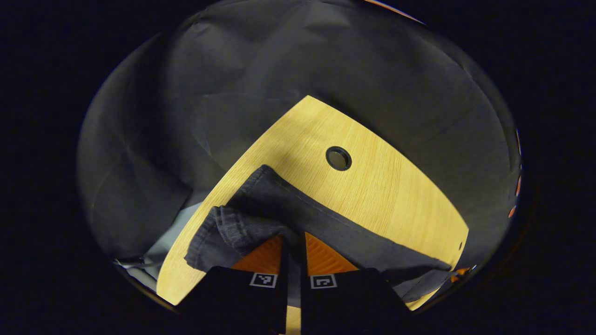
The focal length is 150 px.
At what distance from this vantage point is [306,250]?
0.11 m

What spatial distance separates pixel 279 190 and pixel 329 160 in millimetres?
126

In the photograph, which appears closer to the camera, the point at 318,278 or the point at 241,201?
the point at 318,278

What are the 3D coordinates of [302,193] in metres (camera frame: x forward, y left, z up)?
(0.231, -0.008, -0.041)

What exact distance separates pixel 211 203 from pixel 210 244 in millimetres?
70

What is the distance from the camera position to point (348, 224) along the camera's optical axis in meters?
0.23

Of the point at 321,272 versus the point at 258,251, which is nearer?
the point at 321,272

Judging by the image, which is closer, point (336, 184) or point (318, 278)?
point (318, 278)

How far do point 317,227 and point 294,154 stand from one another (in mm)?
150

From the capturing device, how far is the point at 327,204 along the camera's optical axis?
24.0 centimetres

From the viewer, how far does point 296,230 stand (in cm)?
19.7

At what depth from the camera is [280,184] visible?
22.8 centimetres

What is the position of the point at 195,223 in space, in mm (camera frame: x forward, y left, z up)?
(167, 148, -87)

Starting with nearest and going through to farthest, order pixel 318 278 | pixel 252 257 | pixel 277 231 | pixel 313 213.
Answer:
pixel 318 278 → pixel 252 257 → pixel 277 231 → pixel 313 213

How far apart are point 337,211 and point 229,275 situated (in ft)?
0.69

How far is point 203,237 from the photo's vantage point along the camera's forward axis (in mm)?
154

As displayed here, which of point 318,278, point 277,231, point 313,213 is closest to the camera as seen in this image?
point 318,278

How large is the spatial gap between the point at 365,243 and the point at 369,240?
12 millimetres

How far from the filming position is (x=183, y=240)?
14.7 cm

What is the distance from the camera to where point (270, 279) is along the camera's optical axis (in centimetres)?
6.3

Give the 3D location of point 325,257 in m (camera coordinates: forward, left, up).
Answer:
(0.095, -0.021, -0.076)

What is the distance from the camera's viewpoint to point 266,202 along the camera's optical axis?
0.680 feet

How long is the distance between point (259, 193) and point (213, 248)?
11.5 centimetres
